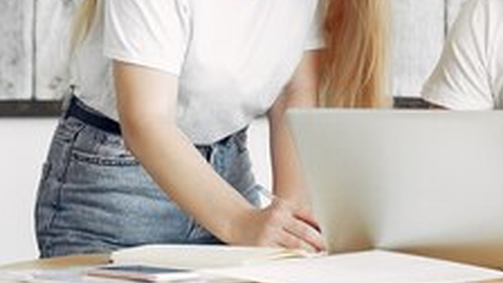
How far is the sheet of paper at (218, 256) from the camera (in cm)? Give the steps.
Edge pixels: (109, 254), (305, 254)
Actual span: about 21.7 cm
Span in pixels = 305 - 109 = 196 px
Focal length: about 1750 px
Depth = focal length * actual span / span in pixels = 1750 * 21.7 / 196 = 193.8 cm
